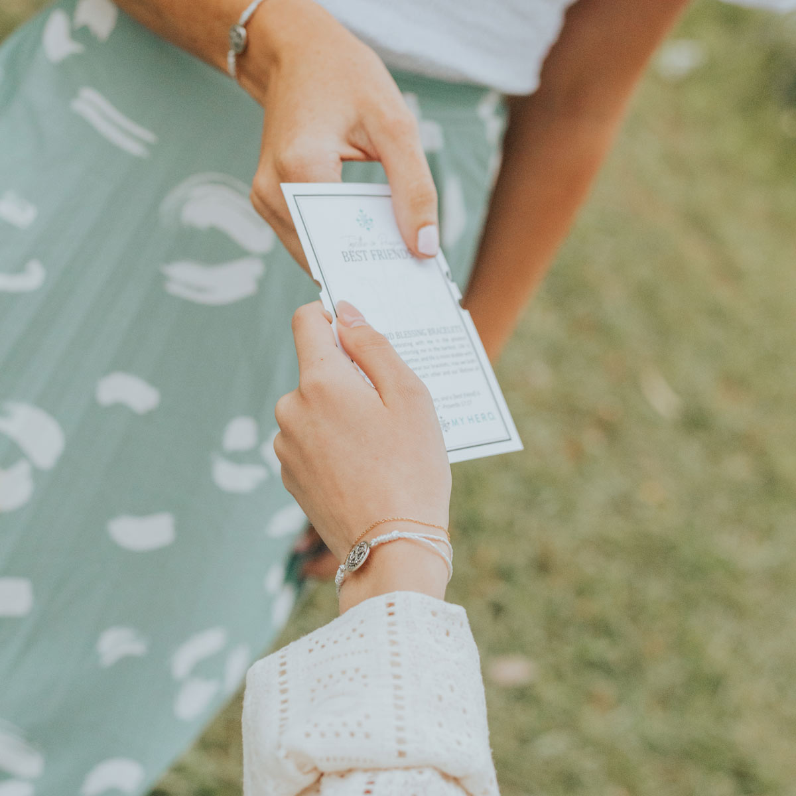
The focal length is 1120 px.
Euclidean distance pixel (x=89, y=446) to the white cord bracelet at (x=391, y=536):
26.9 cm
the white cord bracelet at (x=391, y=536)/pixel (x=391, y=145) farther from lens:
pixel (x=391, y=145)
depth of pixel (x=113, y=136):
64.9 cm
pixel (x=89, y=446) distance from lens:
68.6 cm
Euclidean pixel (x=232, y=391)–pixel (x=113, y=136):
17.9 cm
viewer distance to pixel (x=232, y=391):
73.4 cm
